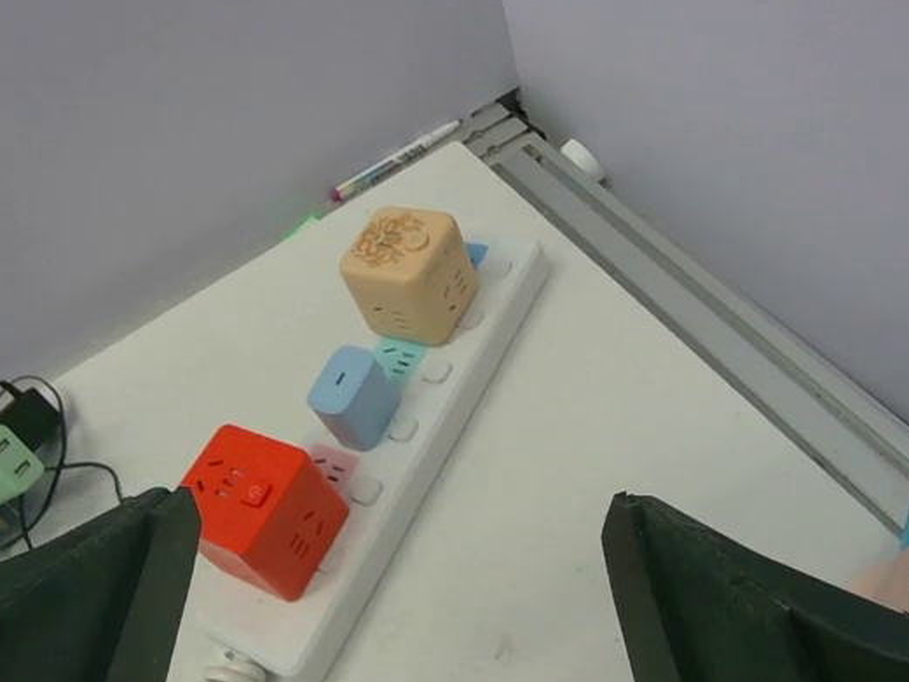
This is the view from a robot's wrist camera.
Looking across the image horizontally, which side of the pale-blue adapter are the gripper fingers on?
Right.

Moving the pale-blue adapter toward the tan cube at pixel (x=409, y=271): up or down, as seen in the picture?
Up.

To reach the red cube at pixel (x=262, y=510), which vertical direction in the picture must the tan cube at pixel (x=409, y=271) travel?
Down.

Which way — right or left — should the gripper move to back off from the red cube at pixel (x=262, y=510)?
Right.

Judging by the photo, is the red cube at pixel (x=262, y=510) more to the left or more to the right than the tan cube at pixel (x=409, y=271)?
Left.

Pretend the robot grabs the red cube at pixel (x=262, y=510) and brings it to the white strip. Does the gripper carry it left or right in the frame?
Right.

